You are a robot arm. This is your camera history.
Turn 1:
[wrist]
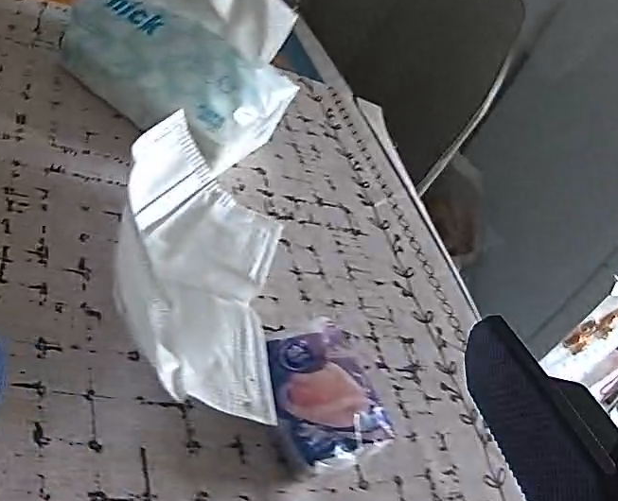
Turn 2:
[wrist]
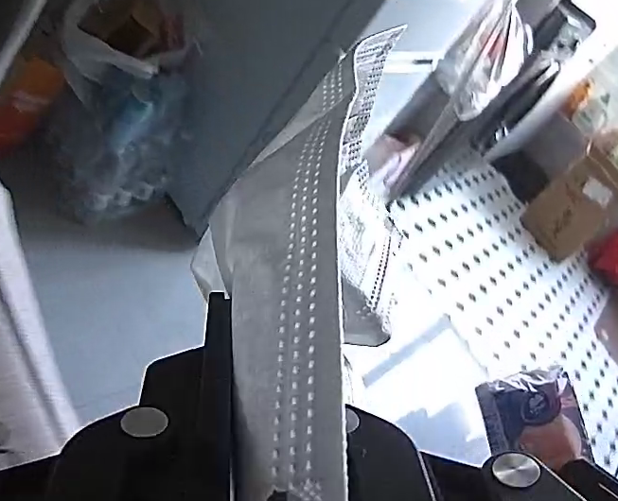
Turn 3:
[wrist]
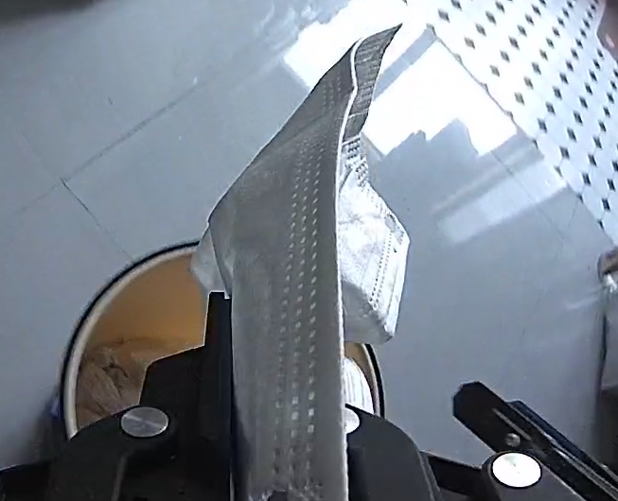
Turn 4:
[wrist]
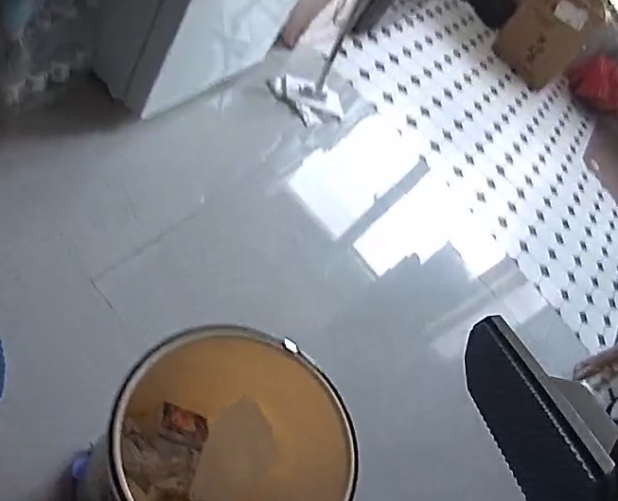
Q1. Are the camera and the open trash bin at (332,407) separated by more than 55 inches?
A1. nope

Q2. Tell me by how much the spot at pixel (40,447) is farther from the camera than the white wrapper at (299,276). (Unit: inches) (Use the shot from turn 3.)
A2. roughly 22.3 inches

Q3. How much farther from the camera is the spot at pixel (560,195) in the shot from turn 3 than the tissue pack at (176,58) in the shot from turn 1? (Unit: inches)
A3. 41.3 inches

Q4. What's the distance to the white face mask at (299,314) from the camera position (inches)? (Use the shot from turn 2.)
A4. roughly 3.7 inches

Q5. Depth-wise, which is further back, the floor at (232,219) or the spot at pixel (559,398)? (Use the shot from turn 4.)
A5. the floor at (232,219)

